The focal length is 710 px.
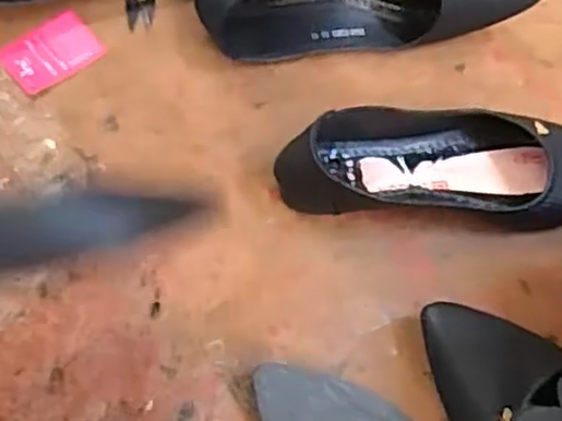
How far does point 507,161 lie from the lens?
56.1cm

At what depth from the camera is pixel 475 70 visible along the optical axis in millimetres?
594

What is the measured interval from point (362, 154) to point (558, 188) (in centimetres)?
14.1

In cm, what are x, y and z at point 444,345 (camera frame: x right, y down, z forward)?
(10.8, 8.9, 47.7)

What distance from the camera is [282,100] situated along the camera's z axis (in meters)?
0.569

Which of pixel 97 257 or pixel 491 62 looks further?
pixel 491 62

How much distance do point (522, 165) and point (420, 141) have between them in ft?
0.268

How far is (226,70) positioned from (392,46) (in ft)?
0.455

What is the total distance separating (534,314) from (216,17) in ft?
1.065

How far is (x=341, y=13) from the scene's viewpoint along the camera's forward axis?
590 millimetres

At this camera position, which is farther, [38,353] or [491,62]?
[491,62]

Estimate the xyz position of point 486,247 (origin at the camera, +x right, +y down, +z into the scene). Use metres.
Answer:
(0.151, 0.027, 0.535)

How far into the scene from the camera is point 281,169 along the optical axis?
1.660ft

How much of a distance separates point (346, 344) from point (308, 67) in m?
0.229

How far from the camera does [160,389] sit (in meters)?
0.467

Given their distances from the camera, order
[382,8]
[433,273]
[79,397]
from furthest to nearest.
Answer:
1. [382,8]
2. [433,273]
3. [79,397]

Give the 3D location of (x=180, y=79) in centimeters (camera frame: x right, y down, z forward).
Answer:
(-8.1, -10.6, 56.7)

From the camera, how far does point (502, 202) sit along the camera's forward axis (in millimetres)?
545

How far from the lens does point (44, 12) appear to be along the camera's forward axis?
0.577m

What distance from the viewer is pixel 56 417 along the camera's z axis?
0.454 metres

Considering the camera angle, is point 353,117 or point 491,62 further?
point 491,62

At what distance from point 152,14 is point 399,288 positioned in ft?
0.998

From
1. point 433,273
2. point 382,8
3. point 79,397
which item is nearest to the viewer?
point 79,397
